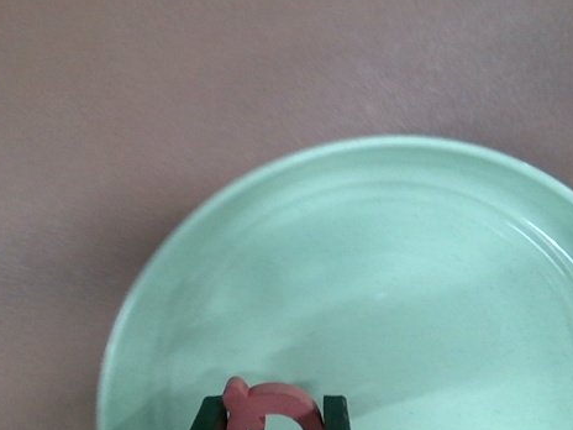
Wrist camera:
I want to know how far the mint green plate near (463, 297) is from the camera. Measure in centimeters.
17 cm.
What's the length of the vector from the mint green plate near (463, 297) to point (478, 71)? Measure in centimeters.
8 cm.
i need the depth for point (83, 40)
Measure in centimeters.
17 cm.
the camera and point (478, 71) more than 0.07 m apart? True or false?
True.
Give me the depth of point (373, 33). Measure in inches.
7 in.
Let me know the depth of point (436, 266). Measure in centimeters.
17 cm.
